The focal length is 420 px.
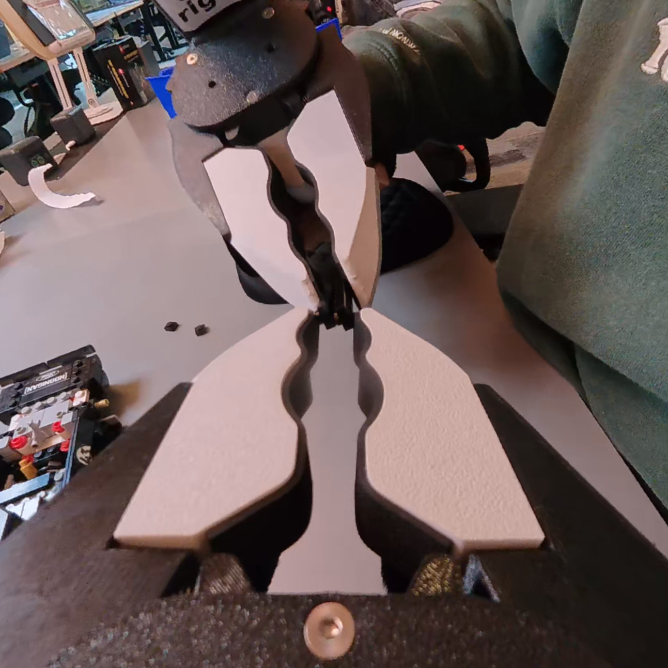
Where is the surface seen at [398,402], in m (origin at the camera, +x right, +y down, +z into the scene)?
(0.014, 0.015, 0.088)

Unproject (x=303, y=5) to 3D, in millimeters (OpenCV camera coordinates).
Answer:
(-13, -143, 186)

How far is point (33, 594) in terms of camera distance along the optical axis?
5.5 centimetres

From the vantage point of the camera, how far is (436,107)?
0.294m

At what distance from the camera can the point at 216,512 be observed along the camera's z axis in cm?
6.6

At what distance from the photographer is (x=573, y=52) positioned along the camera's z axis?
0.644 feet

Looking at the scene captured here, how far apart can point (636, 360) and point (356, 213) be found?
0.386 ft

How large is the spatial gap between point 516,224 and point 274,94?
0.474 feet

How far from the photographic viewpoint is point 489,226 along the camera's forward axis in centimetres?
40.2

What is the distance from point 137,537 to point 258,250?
126 millimetres

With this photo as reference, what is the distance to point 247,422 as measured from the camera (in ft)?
0.272

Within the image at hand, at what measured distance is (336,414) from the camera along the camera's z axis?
0.791ft

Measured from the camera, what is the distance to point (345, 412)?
0.241m

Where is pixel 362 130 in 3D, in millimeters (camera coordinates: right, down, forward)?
(12, -81, 169)

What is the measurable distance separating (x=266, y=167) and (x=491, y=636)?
0.173m

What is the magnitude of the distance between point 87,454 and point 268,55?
0.222m

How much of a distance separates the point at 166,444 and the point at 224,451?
0.038 feet

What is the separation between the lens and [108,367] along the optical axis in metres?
0.318
